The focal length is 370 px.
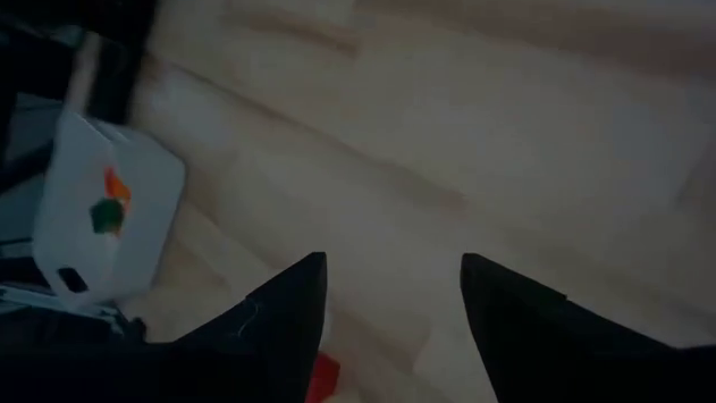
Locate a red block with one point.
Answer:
(322, 377)

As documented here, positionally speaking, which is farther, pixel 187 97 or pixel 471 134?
pixel 187 97

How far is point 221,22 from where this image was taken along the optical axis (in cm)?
41.1

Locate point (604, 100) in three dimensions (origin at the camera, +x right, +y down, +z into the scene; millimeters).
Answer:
(151, -62, 222)

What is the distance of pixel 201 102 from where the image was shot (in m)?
0.424

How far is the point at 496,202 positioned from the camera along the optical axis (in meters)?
0.253

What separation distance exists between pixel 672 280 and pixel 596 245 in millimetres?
40

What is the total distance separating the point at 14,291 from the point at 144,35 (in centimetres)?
37.4

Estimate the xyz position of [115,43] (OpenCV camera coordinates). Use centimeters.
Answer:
(-32.1, -20.8, 48.7)

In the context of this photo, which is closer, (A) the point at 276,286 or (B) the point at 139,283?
(A) the point at 276,286

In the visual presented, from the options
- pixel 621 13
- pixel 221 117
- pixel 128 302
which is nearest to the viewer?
pixel 621 13

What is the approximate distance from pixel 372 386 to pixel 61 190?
1.422 feet

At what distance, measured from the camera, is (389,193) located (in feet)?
0.970

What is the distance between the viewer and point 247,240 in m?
0.378

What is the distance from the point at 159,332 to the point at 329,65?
1.247 feet

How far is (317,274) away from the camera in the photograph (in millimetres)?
90

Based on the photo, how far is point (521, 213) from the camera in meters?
0.244

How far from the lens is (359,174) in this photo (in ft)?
1.020
